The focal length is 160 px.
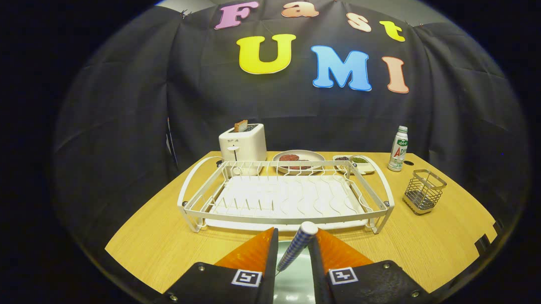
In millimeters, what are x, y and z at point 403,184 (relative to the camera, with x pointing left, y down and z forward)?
(-428, 113, 390)

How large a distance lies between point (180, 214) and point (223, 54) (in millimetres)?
889

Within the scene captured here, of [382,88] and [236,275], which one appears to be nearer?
[236,275]

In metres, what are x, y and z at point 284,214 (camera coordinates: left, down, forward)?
(-0.028, 0.153, 0.325)

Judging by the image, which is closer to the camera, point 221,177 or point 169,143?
point 221,177

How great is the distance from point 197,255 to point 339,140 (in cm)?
85.2

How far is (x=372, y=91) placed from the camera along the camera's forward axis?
2.412 ft

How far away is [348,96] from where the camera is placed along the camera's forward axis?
0.76m

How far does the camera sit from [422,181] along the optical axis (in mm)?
251

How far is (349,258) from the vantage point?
0.238 ft

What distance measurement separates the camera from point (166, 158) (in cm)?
87.1

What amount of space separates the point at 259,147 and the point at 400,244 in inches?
20.09

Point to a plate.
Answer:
(294, 288)

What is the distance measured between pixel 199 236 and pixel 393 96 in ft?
3.75

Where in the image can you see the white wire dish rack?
[289, 196]

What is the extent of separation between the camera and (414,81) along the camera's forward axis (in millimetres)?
647

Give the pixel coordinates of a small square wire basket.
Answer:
[423,190]

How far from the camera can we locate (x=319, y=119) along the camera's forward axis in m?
0.81

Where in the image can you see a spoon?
[296, 248]

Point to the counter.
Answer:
(433,248)

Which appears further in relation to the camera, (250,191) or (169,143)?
(169,143)

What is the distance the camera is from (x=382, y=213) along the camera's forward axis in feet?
0.70
